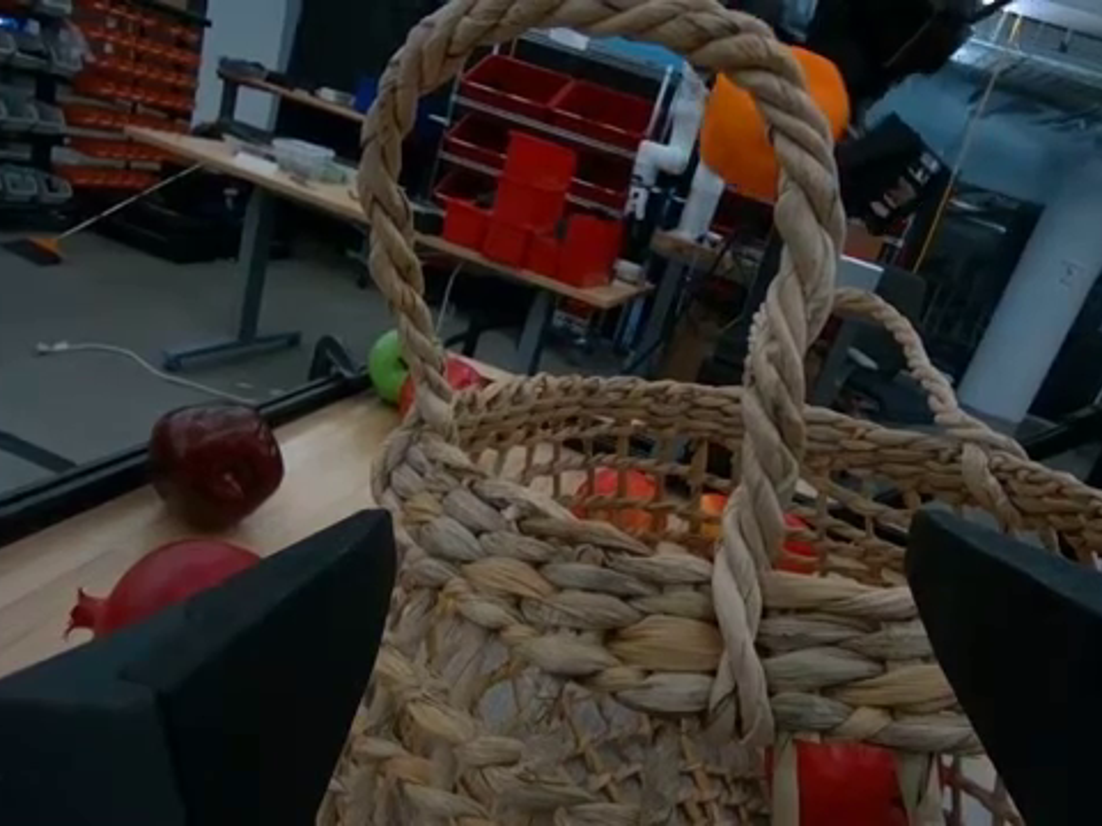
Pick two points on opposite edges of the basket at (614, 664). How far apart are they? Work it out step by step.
Real span ≈ 12.3 cm
Edge pixels: (800, 72), (800, 739)
Span in the image = 739 - 72 = 667 px
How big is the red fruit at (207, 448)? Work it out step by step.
Real span ≈ 7.6 cm
Edge pixels: (187, 407), (243, 518)
Span in the image = √((243 - 187)² + (518 - 407)²) = 124 px
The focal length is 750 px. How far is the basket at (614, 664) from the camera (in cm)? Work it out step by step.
Distance from the camera = focal length × real span / span in the image = 750 × 12.3 / 667 = 13.8 cm
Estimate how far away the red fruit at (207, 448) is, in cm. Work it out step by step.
Distance from the camera = focal length × real span / span in the image = 750 × 7.6 / 124 = 46.0 cm
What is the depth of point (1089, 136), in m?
4.854
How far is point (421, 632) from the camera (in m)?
0.166
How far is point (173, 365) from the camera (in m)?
2.855
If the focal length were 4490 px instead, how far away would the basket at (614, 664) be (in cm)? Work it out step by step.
Distance from the camera = focal length × real span / span in the image = 4490 × 12.3 / 667 = 82.8 cm
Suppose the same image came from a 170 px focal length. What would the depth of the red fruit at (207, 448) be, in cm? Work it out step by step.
Distance from the camera = focal length × real span / span in the image = 170 × 7.6 / 124 = 10.4 cm
